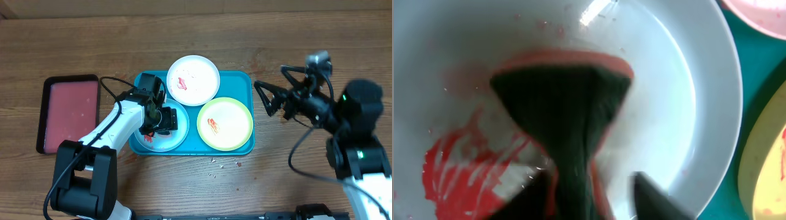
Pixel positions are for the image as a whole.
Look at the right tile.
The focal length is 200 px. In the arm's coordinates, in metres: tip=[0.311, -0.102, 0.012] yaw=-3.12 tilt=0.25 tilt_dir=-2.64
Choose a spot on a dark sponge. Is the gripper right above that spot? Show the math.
Dark sponge: at (562, 116)
Spot straight below the gripper: (588, 180)
Offset right in the image ≈ -0.011 m
Offset up in the image ≈ 0.037 m
Image right, in the arm's axes = (cos(yaw), sin(yaw)) = (cos(-3.12), sin(-3.12)) = (-1.000, -0.022)
Image up, in the arm's axes = (-sin(yaw), cos(yaw)) = (0.022, -1.000)
Move = offset right × image right + offset up × image up = -0.011 × (-1.000, -0.022) + 0.037 × (0.022, -1.000) = (0.012, -0.037) m
Goal = tip + move = (0.311, -0.102) + (0.012, -0.037) = (0.323, -0.139) m
Length of the move = √(0.012² + (-0.037)²) = 0.039 m
Lined up (within 0.02 m)? 0.039 ≥ 0.02, so no
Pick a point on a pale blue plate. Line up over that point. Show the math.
Pale blue plate: at (676, 92)
Spot straight below the gripper: (588, 180)
Offset right in the image ≈ 0.049 m
Offset up in the image ≈ 0.038 m
Image right, in the arm's axes = (cos(yaw), sin(yaw)) = (cos(-3.12), sin(-3.12)) = (-1.000, -0.022)
Image up, in the arm's axes = (-sin(yaw), cos(yaw)) = (0.022, -1.000)
Move = offset right × image right + offset up × image up = 0.049 × (-1.000, -0.022) + 0.038 × (0.022, -1.000) = (-0.048, -0.039) m
Goal = tip + move = (0.311, -0.102) + (-0.048, -0.039) = (0.263, -0.141) m
Length of the move = √((-0.048)² + (-0.039)²) = 0.062 m
Already lined up (within 0.02 m)? 0.062 ≥ 0.02, so no
